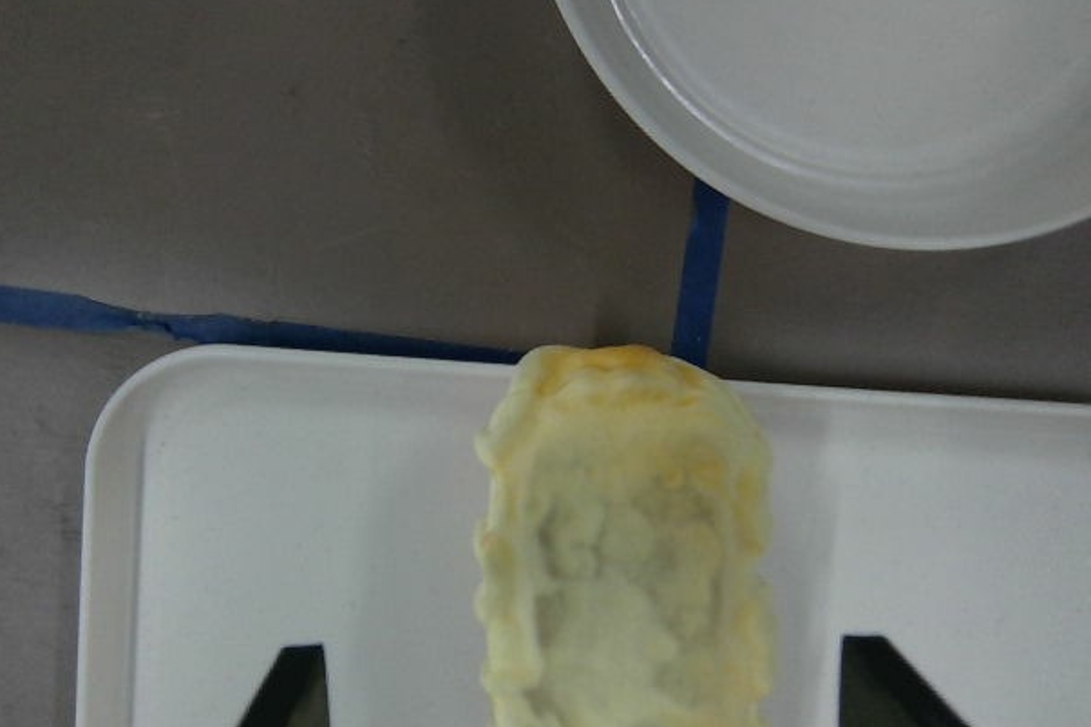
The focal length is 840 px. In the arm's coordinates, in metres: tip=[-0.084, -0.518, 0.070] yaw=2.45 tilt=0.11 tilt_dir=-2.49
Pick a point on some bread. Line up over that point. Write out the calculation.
Bread: pixel (630, 538)
Going straight down, the gripper lands at: (566, 614)
Offset right in the picture: about 0.014 m
Offset up in the picture: about 0.017 m
Picture right, in the arm's axes = (cos(yaw), sin(yaw)) = (cos(2.45), sin(2.45)) = (-0.770, 0.638)
Picture up, in the arm's axes = (-sin(yaw), cos(yaw)) = (-0.638, -0.770)
Move = offset right * picture right + offset up * picture up = 0.014 * (-0.770, 0.638) + 0.017 * (-0.638, -0.770) = (-0.022, -0.004) m
Goal = tip + move = (-0.084, -0.518) + (-0.022, -0.004) = (-0.106, -0.522) m
Distance to move = sqrt((-0.022)^2 + (-0.004)^2) = 0.022 m
Already lined up (within 0.02 m)? 0.022 >= 0.02, so no
